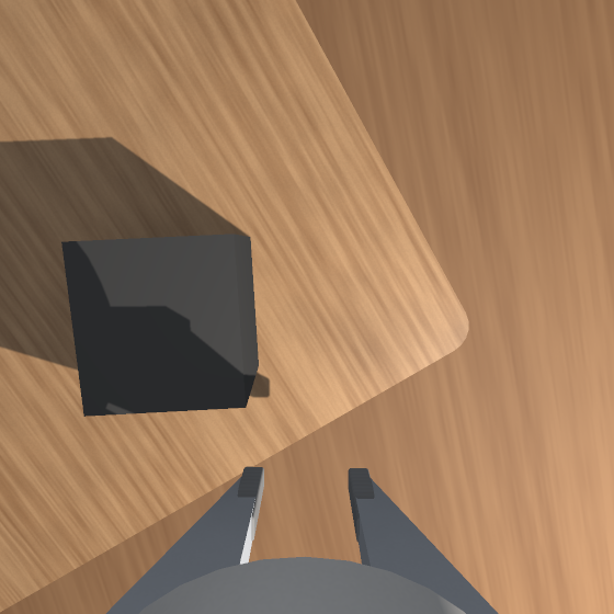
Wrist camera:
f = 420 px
[request] Is the gap between the camera and the block at (162, 322) smaller than 30 centimetres? Return JSON.
[reply] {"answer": true}
[request] Measure how far the block at (162, 322) and the spot at pixel (90, 220) are from each other. Use cm. Return JSON.
[reply] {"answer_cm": 7.6}
[request] What's the camera's distance to the spot at pixel (527, 7)? Use cm. Return JSON.
[reply] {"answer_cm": 17.5}
[request] depth of the spot at pixel (90, 220)
Use cm. Return JSON.
[reply] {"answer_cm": 18.3}
[request] How far off is the spot at pixel (420, 190) from whoever took this picture? Use cm. Return JSON.
[reply] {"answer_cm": 18.5}
